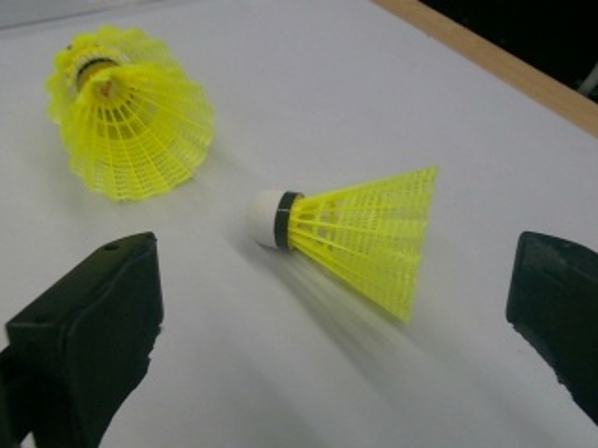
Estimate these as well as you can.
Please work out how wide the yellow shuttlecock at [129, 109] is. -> roughly 0.064 m
